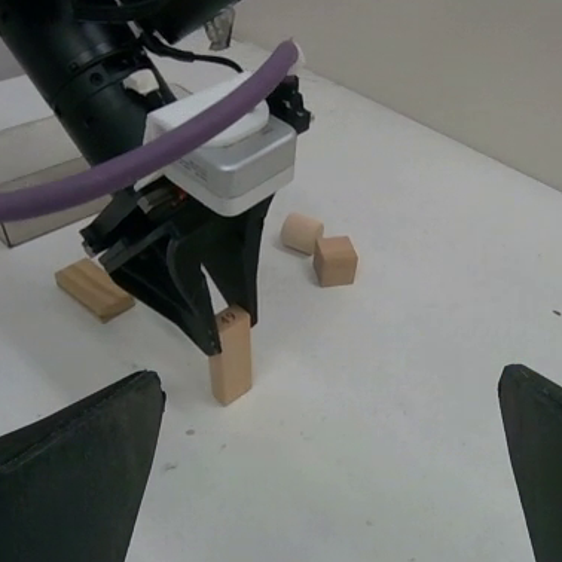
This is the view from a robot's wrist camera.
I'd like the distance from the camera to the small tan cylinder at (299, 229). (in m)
0.514 m
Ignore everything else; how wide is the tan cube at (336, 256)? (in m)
0.036 m
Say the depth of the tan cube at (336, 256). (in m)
0.486 m
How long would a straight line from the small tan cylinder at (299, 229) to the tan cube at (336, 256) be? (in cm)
5.1 cm
